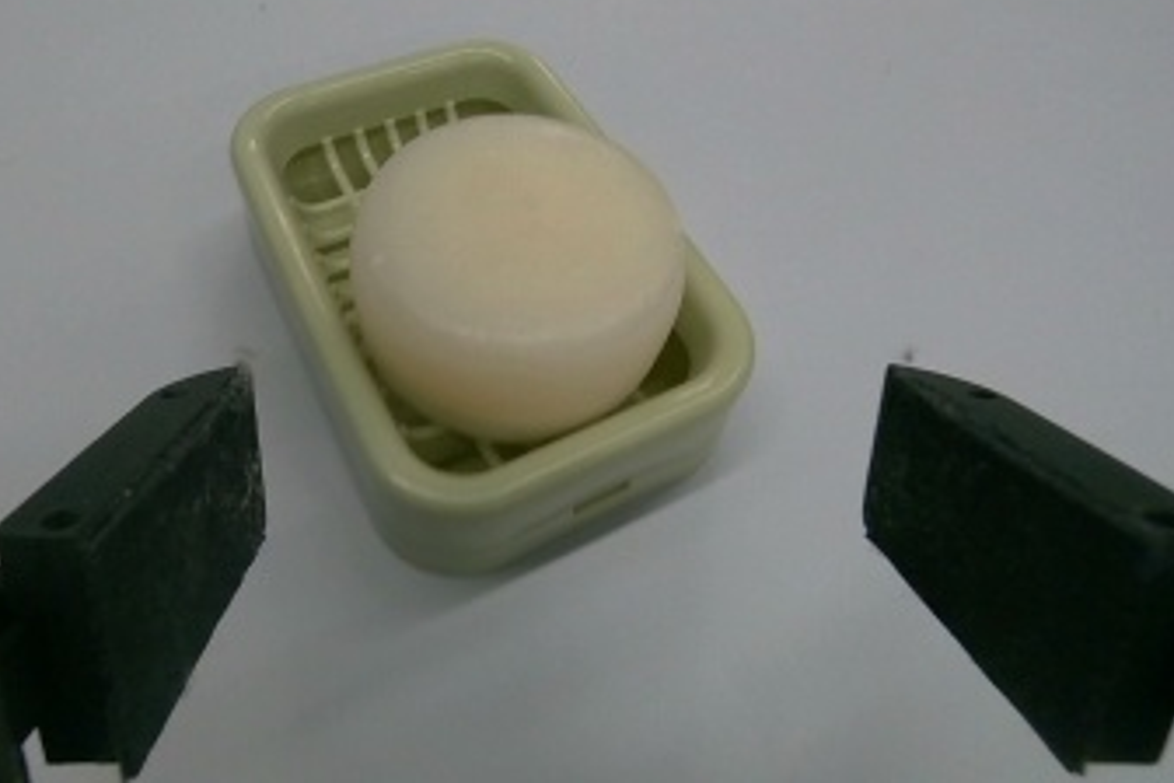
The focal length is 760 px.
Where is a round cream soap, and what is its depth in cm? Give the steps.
Pixel: (515, 267)
Edge pixels: (359, 200), (659, 351)
Span in the image = sqrt((659 - 359)**2 + (351 - 200)**2) = 336 px
Actual span ~ 6.7 cm
Depth = focal length * actual span / span in the image = 760 * 6.7 / 336 = 15.2 cm
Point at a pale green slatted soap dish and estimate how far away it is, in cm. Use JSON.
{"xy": [270, 138], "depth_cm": 18.3}
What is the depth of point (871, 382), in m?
0.189
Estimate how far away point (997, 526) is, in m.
0.078
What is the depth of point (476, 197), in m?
0.151
